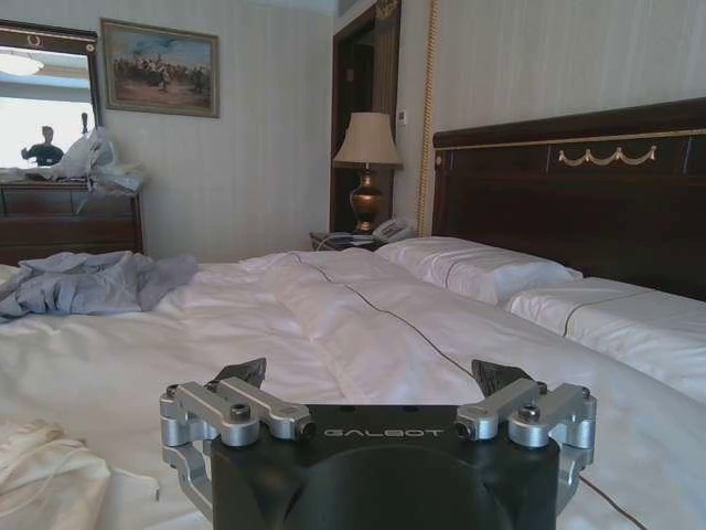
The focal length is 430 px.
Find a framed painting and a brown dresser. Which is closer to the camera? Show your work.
Framed painting: pixel (160, 69), depth ~ 322.9 cm
Brown dresser: pixel (47, 220), depth ~ 276.1 cm
Comparison: 276.1 < 322.9
Answer: brown dresser
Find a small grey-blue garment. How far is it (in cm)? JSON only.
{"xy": [116, 282], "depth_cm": 119.4}
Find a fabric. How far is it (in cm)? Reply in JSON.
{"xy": [483, 273], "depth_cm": 146.4}
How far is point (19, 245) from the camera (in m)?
2.734
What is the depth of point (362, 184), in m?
2.697
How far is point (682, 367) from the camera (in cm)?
80.3
